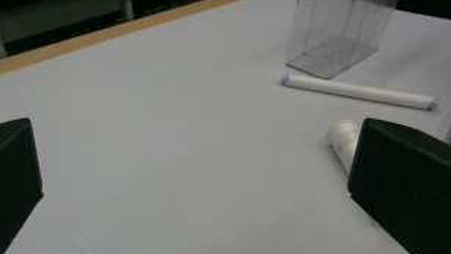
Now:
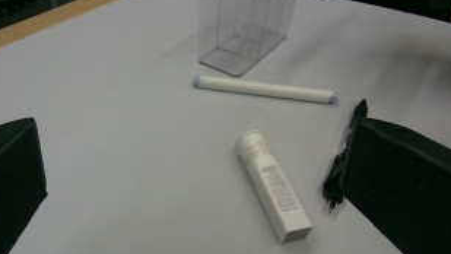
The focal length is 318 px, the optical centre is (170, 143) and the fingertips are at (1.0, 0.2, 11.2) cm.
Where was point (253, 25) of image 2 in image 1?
[344, 38]
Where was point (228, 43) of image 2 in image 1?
[316, 50]
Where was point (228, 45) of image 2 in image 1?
[316, 52]
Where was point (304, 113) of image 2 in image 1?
[399, 115]
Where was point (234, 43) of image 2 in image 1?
[322, 50]
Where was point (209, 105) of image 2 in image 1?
[297, 101]
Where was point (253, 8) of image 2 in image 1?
[346, 22]
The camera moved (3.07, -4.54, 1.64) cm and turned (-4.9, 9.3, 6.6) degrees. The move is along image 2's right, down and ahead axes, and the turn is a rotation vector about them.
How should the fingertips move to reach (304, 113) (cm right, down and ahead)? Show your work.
Same point in image 1: (399, 115)
Lens distortion: small
Corrected for the turn = (399, 115) rotated by (4.9, -9.3, -6.6) degrees = (325, 70)
Shift in y = 70 - 113 = -43 px
Pixels from centre = 70 - 143 = -73 px
Depth = (focal length * move down - pixels from centre * move ahead) / shift = (318 * (-4.54) - (-73) * 1.64) / (-43) = (-1443.72 - (-119.72)) / (-43) = -1324 / (-43) = 30.8 cm
Right of the camera = (x - centre x) * depth / focal length = (304 - 170) * 30.8 / 318 = 13.0 cm
Down from the camera = (y - centre y) * depth / focal length = (113 - 143) * 30.8 / 318 = -2.9 cm
Offset = (right, down, depth) - fingertips = (13.0, -2.9, 30.8) - (1.0, 0.2, 11.2) = (12.0, -3.1, 19.6) cm
If I closed now, would that point be between the fingertips? no
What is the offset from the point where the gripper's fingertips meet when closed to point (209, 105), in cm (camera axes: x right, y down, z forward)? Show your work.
Same point in image 1: (297, 101)
Lens distortion: small
Corrected for the turn = (297, 101) rotated by (4.9, -9.3, -6.6) degrees = (235, 65)
Shift in y = 65 - 105 = -40 px
Pixels from centre = 65 - 143 = -78 px
Depth = (focal length * move down - pixels from centre * move ahead) / shift = (318 * (-4.54) - (-78) * 1.64) / (-40) = (-1443.72 - (-127.92)) / (-40) = -1315.8 / (-40) = 32.9 cm
Right of the camera = (x - centre x) * depth / focal length = (209 - 170) * 32.9 / 318 = 4.0 cm
Down from the camera = (y - centre y) * depth / focal length = (105 - 143) * 32.9 / 318 = -3.9 cm
Offset = (right, down, depth) - fingertips = (4.0, -3.9, 32.9) - (1.0, 0.2, 11.2) = (3.0, -4.1, 21.7) cm
If I closed now, would that point be between the fingertips? no
